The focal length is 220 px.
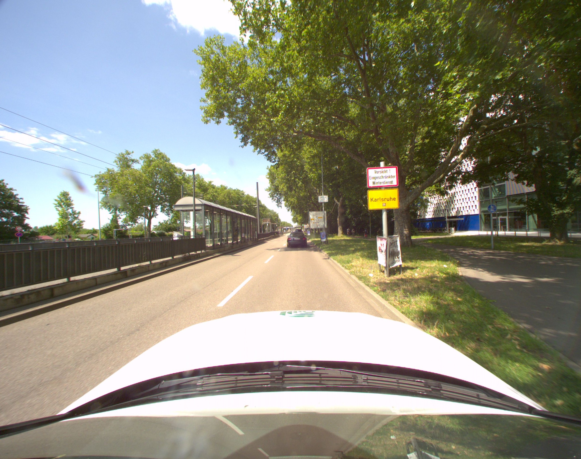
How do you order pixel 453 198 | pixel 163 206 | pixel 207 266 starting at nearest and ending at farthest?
pixel 207 266, pixel 453 198, pixel 163 206

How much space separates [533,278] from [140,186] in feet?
154

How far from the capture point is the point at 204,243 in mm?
12725

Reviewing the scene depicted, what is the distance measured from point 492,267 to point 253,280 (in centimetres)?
891

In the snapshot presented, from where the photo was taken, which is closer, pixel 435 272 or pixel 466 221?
pixel 435 272

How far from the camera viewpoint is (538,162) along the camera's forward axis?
18052mm

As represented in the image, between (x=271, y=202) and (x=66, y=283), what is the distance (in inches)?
1819

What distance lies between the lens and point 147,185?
41.7 meters

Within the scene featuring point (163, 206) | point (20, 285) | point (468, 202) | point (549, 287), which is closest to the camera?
point (20, 285)

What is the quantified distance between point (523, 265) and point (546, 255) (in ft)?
17.8

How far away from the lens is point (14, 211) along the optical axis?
145ft

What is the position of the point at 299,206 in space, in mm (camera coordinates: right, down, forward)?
(1186, -5543, 56074)

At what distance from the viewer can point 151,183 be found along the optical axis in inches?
1764

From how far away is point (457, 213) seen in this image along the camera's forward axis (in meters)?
42.4

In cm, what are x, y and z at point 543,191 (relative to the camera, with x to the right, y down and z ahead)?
(1958, -283, 1709)

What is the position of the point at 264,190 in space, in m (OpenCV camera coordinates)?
(-6.78, -8.45, 49.29)

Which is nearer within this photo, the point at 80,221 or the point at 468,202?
the point at 80,221

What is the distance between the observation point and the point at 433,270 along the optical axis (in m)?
7.41

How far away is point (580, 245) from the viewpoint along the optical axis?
14806 millimetres

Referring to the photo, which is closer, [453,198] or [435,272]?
[435,272]

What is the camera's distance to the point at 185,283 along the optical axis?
22.3 feet

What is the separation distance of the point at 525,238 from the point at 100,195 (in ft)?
206

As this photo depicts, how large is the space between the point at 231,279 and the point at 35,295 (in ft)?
13.8
